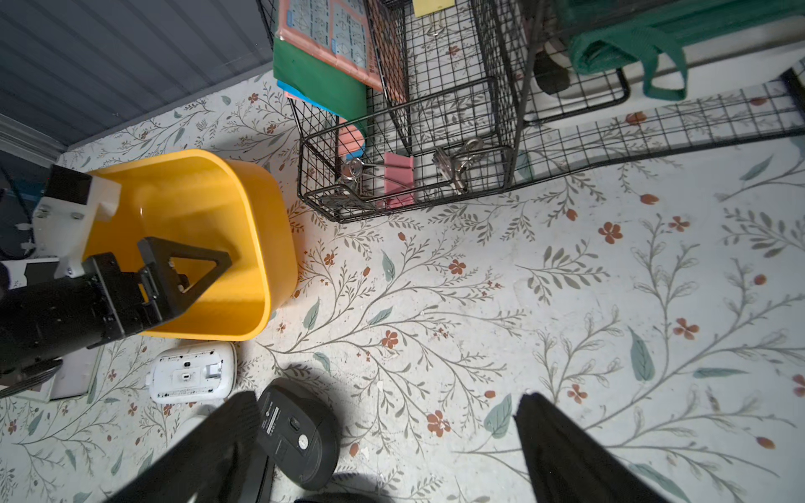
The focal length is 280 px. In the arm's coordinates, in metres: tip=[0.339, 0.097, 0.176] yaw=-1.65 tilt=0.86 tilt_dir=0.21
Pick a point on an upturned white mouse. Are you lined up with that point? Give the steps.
Upturned white mouse: pixel (192, 372)
Going straight down, the gripper lands at: (451, 376)
Error right in the image ≈ -0.270 m
Error up in the image ≈ -0.004 m
Image right, in the arm's axes = (cos(yaw), sin(yaw)) = (cos(-1.65), sin(-1.65)) = (-0.079, -0.997)
Image up, in the arm's axes = (-sin(yaw), cos(yaw)) = (0.997, -0.079)
Move = error right × image right + error up × image up = -0.270 × (-0.079, -0.997) + (-0.004) × (0.997, -0.079) = (0.017, 0.270) m
New position = tip + move = (0.339, 0.097) + (0.017, 0.270) = (0.356, 0.367) m
Distance to move = √(0.017² + 0.270²) = 0.271 m
Lined up (within 0.02 m)? 0.271 ≥ 0.02, so no
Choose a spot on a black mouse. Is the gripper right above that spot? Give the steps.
Black mouse: pixel (301, 430)
Going straight down, the gripper lands at: (451, 376)
Error right in the image ≈ -0.127 m
Error up in the image ≈ -0.043 m
Image right, in the arm's axes = (cos(yaw), sin(yaw)) = (cos(-1.65), sin(-1.65)) = (-0.079, -0.997)
Image up, in the arm's axes = (-sin(yaw), cos(yaw)) = (0.997, -0.079)
Move = error right × image right + error up × image up = -0.127 × (-0.079, -0.997) + (-0.043) × (0.997, -0.079) = (-0.033, 0.130) m
New position = tip + move = (0.339, 0.097) + (-0.033, 0.130) = (0.306, 0.227) m
Distance to move = √((-0.033)² + 0.130²) = 0.134 m
Lined up (within 0.02 m)? 0.134 ≥ 0.02, so no
